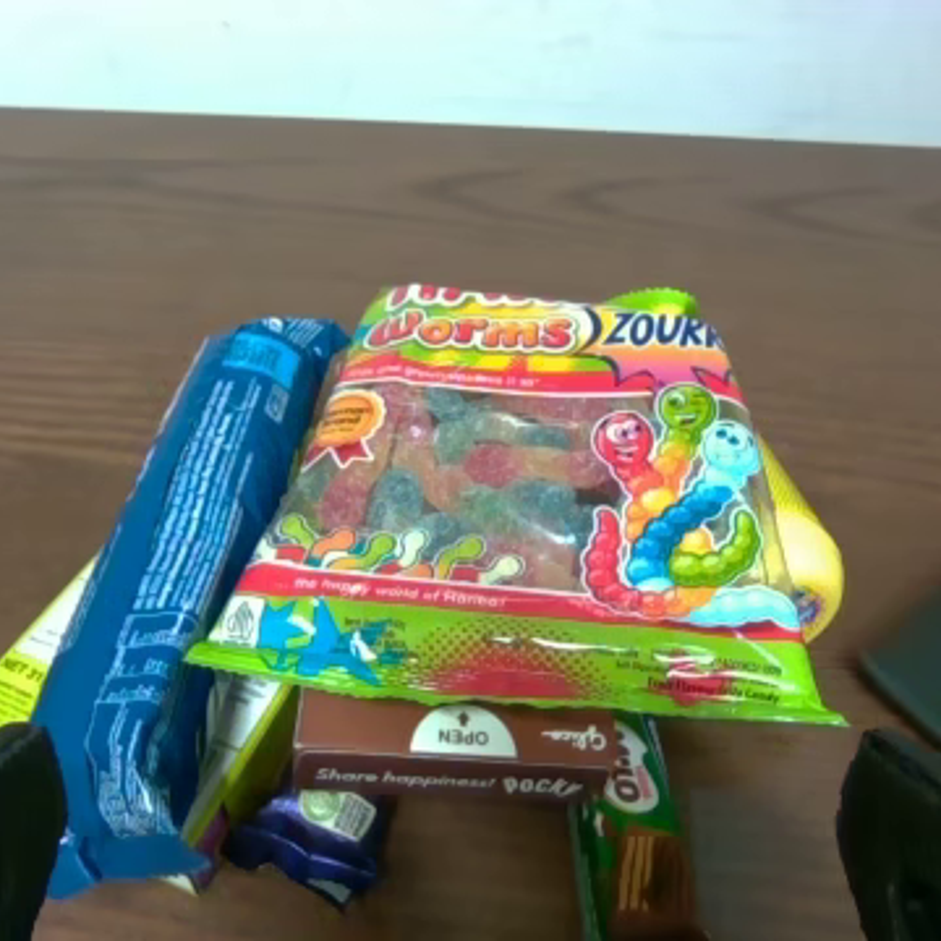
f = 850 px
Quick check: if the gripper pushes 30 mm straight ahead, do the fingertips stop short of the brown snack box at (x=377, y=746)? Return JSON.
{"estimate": true}
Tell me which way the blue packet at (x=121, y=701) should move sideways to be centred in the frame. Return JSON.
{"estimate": "right"}
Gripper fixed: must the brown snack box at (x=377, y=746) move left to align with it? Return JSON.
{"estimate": false}
